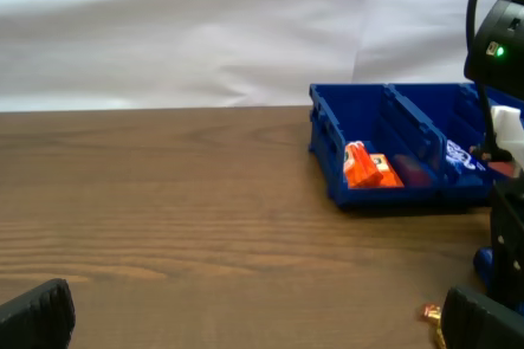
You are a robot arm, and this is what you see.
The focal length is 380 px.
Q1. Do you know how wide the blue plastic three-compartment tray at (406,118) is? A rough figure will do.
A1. 8 inches

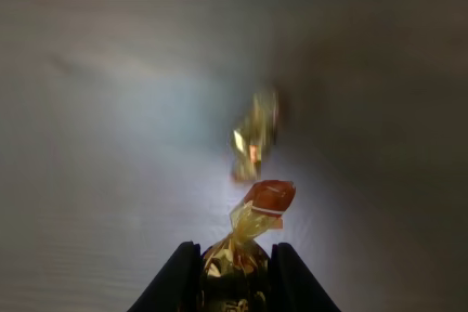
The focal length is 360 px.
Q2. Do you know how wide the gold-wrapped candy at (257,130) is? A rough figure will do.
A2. 1 inch

